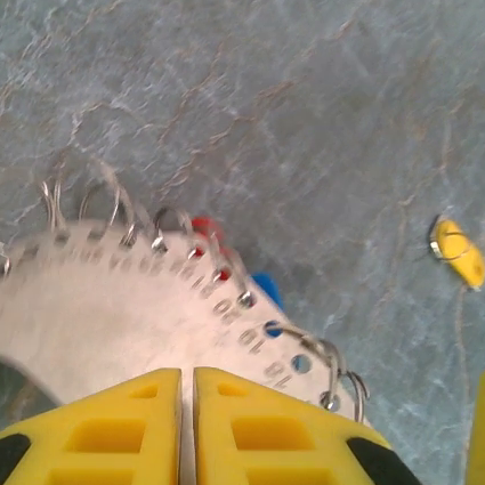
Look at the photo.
Prompt: Suppose someone mistakenly exchanged the positions of the red key near (207, 226) and the yellow key near (458, 253). Would the red key near (207, 226) end up on the left or right of the yellow key near (458, 253) from this camera's view?
Options: left | right
Response: right

Prompt: If the yellow key near (458, 253) were knocked straight sideways toward the closer of the photo's left and right edges, which edge would it head for, right or left?
Options: right | left
Response: right

